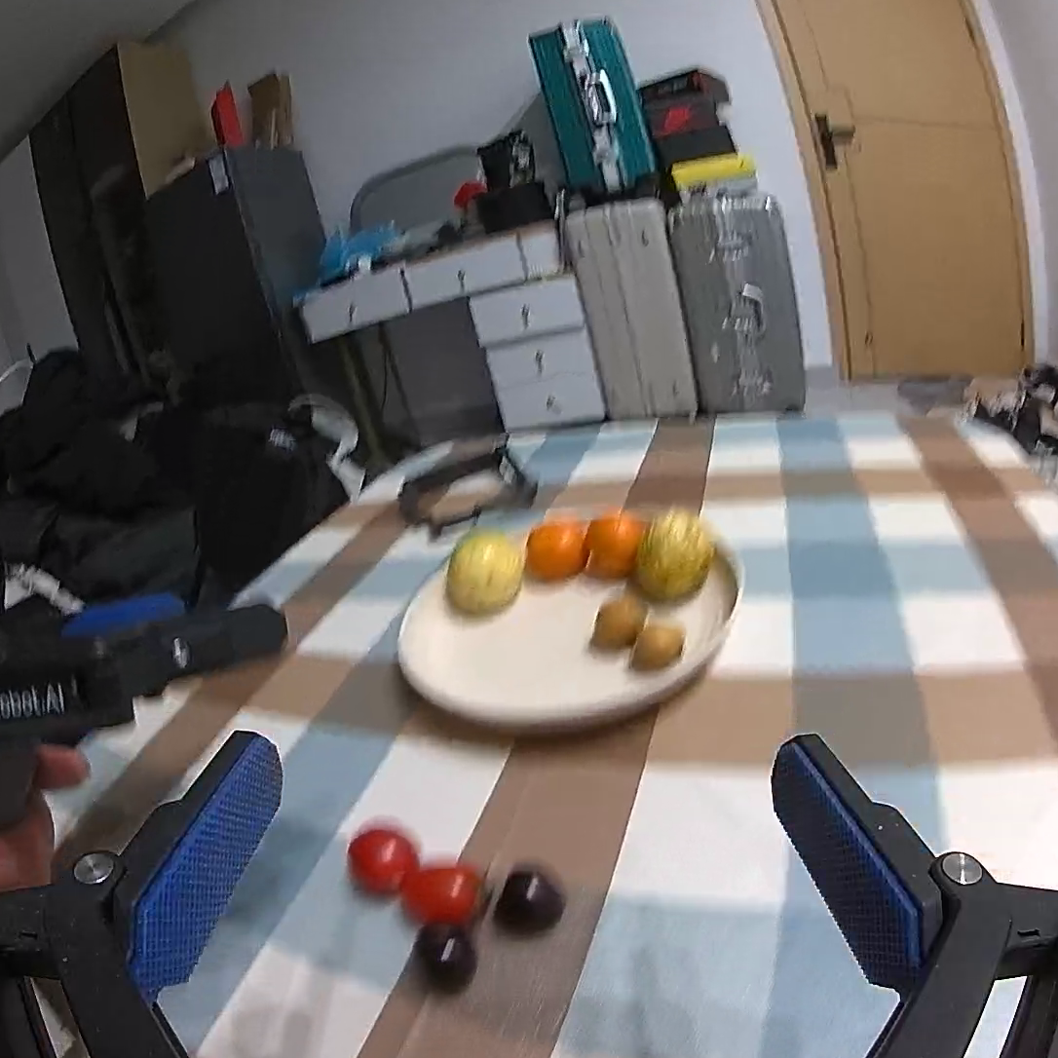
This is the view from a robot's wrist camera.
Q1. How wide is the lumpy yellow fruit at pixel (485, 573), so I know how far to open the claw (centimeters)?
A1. My estimate is 4.6 cm.

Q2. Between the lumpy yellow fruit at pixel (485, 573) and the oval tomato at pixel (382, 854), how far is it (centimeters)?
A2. Somewhere around 18.8 cm.

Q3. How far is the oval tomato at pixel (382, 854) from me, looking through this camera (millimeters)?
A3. Looks like 209 mm.

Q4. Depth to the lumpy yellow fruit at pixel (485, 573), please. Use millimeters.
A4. The depth is 359 mm.

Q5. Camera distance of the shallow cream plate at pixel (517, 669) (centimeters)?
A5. Roughly 32.5 cm.

